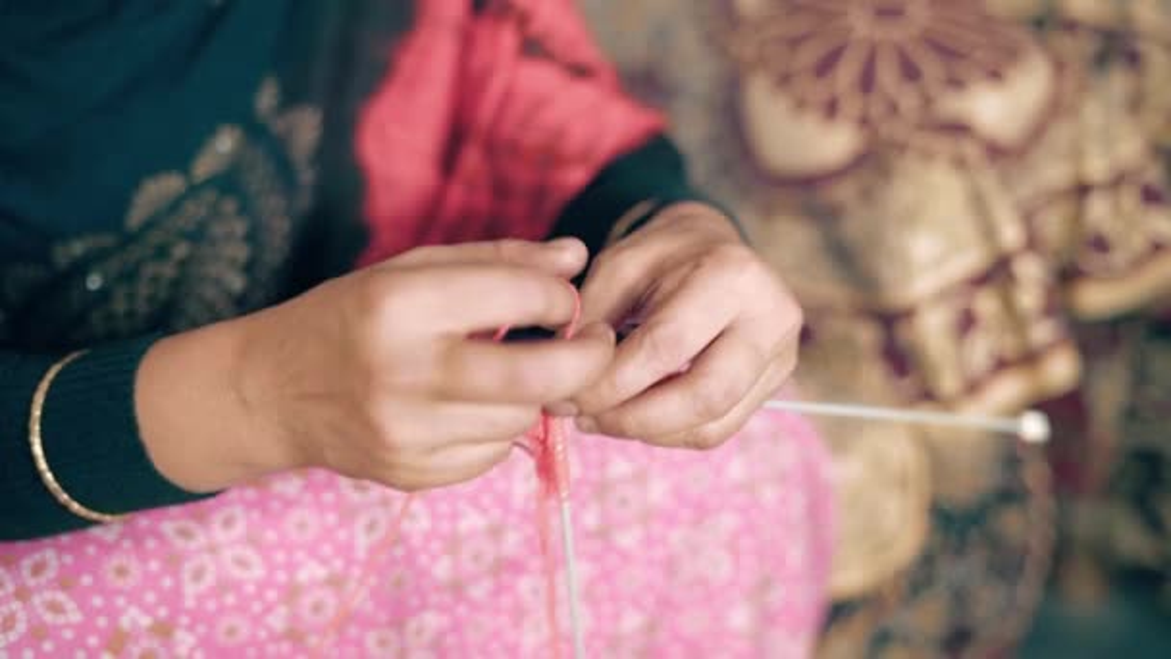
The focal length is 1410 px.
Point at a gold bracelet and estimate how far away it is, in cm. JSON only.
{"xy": [39, 448], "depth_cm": 44.7}
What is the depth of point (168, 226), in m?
0.55
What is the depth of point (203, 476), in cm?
44.5
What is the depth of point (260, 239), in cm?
57.1
